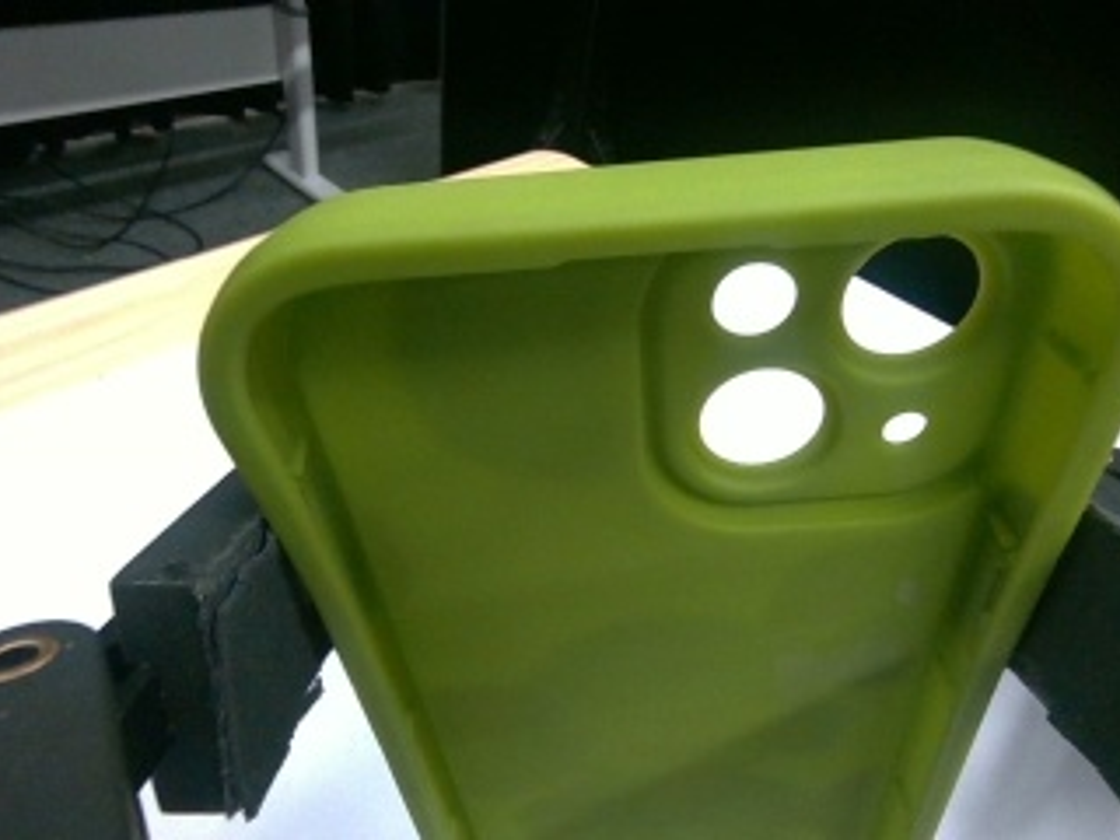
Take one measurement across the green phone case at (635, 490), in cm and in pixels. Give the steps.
True span ~ 7.5 cm
Endpoints: (253, 490), (1090, 490)
Span in pixels = 1090 - 253 = 837 px
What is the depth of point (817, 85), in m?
1.006
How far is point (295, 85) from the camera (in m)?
1.624
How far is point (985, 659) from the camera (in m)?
0.082
